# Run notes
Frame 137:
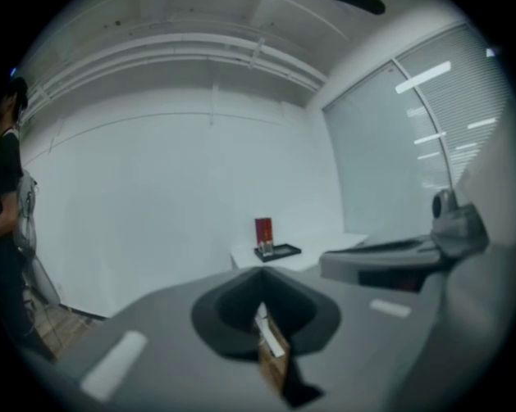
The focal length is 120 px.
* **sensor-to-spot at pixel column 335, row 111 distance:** 43.5 in.
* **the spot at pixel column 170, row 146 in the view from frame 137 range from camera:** 35.6 in.
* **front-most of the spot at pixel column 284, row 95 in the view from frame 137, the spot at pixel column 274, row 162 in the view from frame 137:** The spot at pixel column 274, row 162 in the view from frame 137.
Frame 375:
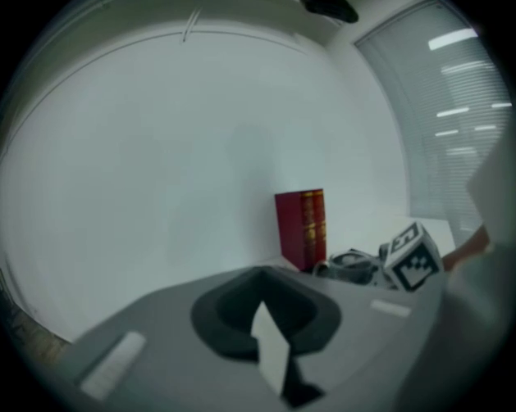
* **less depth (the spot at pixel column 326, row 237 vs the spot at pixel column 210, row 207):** The spot at pixel column 210, row 207.
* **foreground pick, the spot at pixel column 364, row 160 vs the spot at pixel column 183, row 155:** The spot at pixel column 183, row 155.
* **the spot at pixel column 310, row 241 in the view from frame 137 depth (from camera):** 42.7 in.
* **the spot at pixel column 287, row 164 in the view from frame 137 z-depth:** 52.2 in.
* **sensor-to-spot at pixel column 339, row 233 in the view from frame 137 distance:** 46.7 in.
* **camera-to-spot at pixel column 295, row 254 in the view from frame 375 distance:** 15.6 in.
